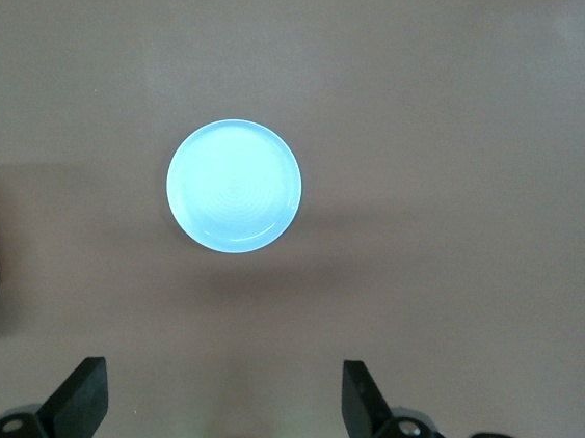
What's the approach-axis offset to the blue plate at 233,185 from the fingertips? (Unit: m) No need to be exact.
0.41
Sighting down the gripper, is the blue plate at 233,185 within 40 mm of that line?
no
